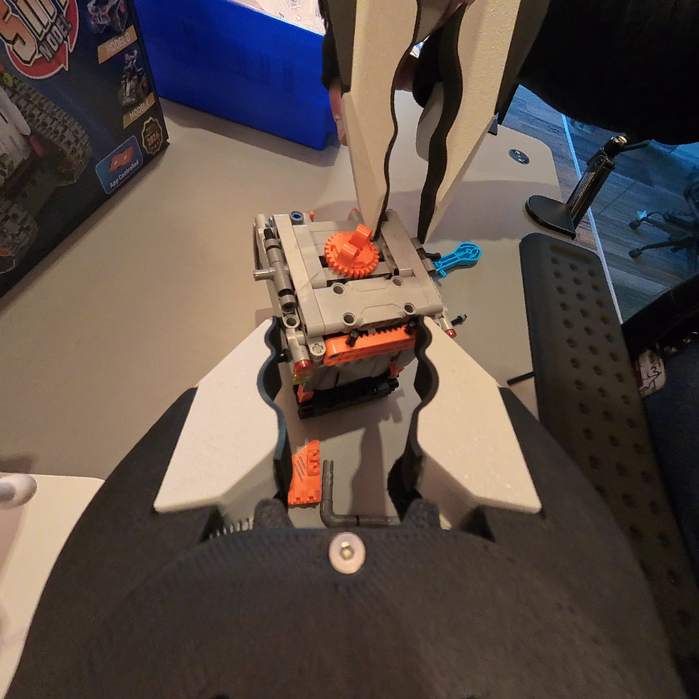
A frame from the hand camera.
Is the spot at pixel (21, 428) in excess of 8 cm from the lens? Yes
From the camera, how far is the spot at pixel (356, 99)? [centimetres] 12.6 cm
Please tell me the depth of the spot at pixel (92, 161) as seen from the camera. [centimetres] 22.7 cm
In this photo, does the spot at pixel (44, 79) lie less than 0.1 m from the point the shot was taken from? No
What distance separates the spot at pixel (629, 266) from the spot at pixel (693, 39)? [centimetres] 269.9 cm
